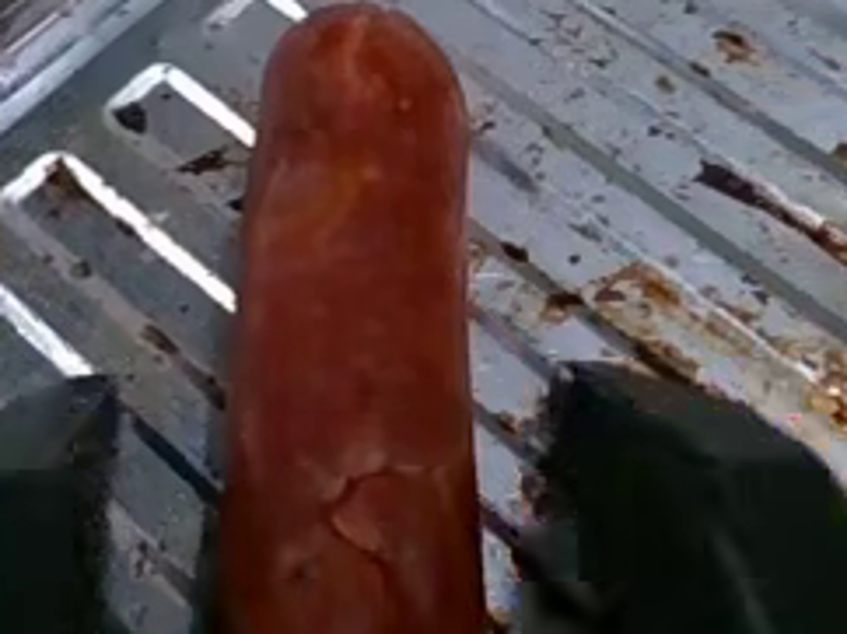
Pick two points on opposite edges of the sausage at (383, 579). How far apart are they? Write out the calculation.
Actual span: about 1.7 cm
Opposite edges: (212, 567), (481, 587)
Span in the image = sqrt((481 - 212)^2 + (587 - 567)^2) = 270 px
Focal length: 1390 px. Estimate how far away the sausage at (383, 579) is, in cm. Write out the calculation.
Depth = focal length * actual span / span in the image = 1390 * 1.7 / 270 = 8.8 cm
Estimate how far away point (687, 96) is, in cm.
12.6
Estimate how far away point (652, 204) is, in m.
0.120
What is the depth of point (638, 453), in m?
0.086
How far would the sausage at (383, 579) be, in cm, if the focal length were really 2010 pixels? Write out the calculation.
Depth = focal length * actual span / span in the image = 2010 * 1.7 / 270 = 12.7 cm
